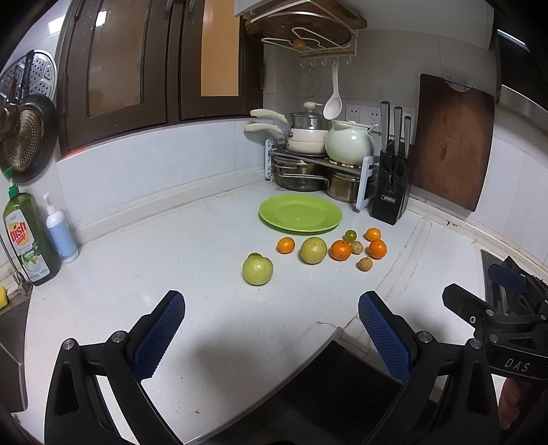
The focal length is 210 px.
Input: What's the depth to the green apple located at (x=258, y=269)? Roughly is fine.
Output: 33 centimeters
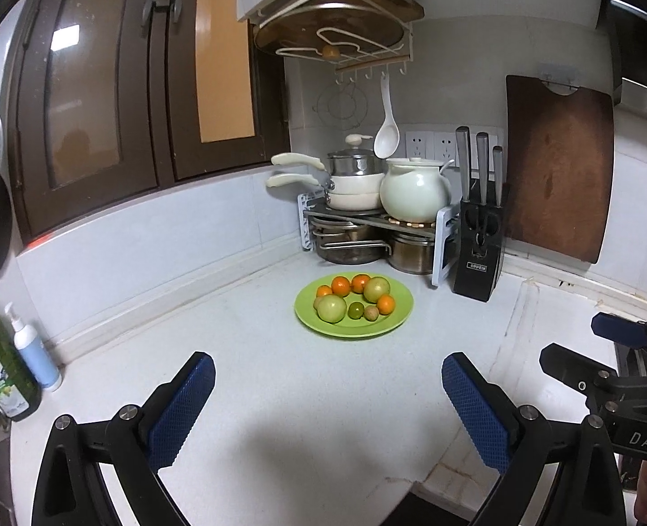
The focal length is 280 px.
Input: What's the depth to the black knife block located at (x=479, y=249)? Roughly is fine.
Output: 47 centimeters
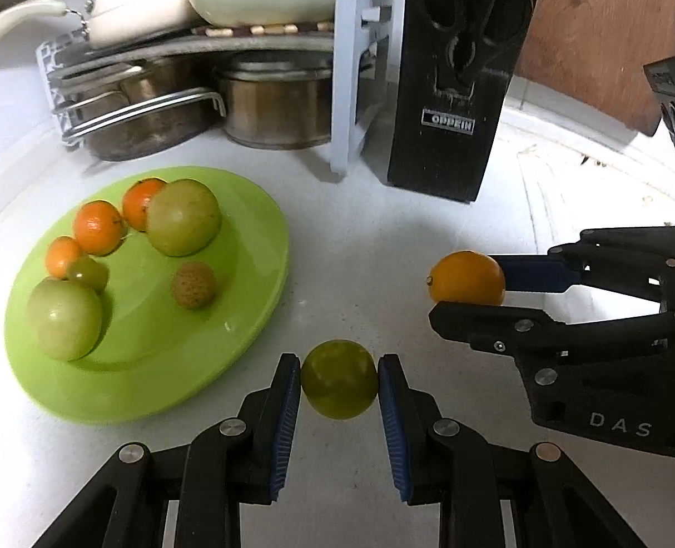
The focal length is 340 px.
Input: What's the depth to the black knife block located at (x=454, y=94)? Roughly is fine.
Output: 22 centimeters
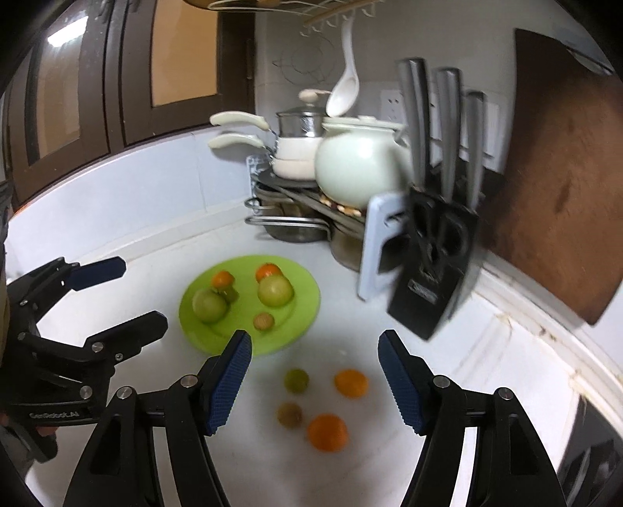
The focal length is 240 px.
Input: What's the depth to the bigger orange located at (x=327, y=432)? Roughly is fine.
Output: 18 centimeters
